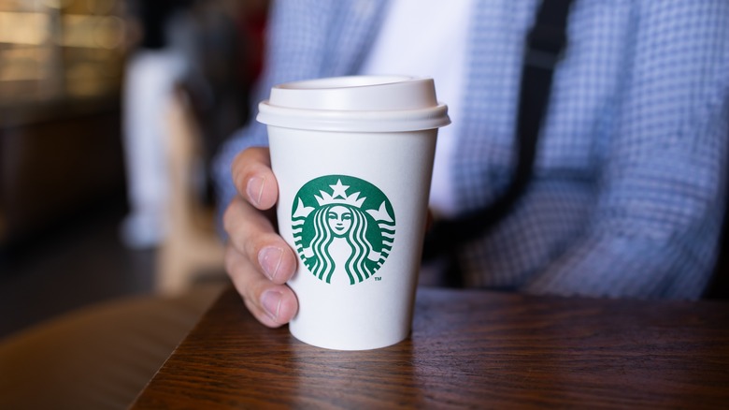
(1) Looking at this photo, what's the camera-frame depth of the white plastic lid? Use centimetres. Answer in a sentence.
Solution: It's roughly 43.6 cm from the lens.
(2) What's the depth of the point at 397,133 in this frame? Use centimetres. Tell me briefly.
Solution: Looks like 44.3 cm.
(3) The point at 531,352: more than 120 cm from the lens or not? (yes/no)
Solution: No.
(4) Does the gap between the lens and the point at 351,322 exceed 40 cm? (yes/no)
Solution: Yes.
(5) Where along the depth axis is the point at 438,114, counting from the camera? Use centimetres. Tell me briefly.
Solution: Close to 45.0 cm.
